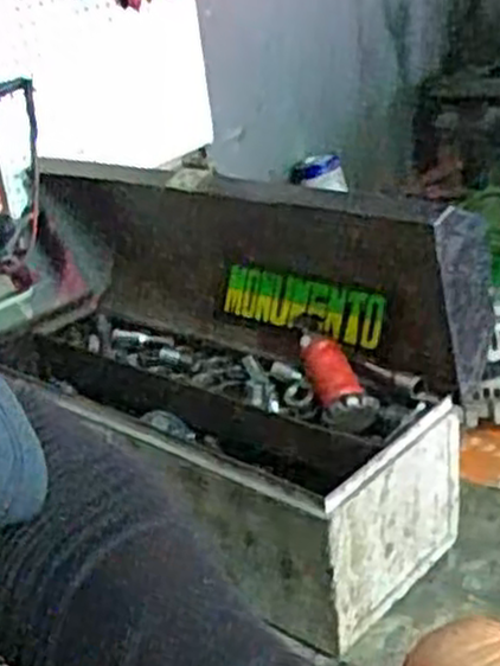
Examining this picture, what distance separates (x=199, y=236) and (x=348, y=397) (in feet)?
0.70

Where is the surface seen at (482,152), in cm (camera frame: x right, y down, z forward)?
(39.5, -30.6, 159.9)

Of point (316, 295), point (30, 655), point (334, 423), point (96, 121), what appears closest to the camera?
point (30, 655)

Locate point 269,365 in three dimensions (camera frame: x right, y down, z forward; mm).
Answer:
(18, 32, 882)

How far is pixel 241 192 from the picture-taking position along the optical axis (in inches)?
32.20

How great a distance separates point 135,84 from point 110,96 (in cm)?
3.9

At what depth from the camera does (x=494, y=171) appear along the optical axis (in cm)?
157.4

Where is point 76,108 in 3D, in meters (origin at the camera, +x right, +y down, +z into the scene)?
(-0.191, -0.246, 1.008)

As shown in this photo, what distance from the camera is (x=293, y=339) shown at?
2.971ft

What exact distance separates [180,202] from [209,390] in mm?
179

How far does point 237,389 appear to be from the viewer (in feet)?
2.85

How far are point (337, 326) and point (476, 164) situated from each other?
2.718 ft

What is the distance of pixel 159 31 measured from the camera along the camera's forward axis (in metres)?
1.07

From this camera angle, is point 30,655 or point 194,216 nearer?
point 30,655

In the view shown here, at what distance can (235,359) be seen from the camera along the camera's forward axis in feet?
2.97

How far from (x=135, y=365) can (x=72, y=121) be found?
0.28m

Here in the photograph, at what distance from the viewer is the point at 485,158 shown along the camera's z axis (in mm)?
1591

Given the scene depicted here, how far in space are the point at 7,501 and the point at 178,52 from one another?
34.85 inches

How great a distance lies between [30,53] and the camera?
966mm

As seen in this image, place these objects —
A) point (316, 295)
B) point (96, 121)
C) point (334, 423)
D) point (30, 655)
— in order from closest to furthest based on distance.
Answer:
point (30, 655), point (334, 423), point (316, 295), point (96, 121)

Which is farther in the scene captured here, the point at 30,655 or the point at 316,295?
the point at 316,295

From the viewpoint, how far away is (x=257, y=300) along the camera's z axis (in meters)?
0.94

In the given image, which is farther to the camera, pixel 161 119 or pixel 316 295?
pixel 161 119
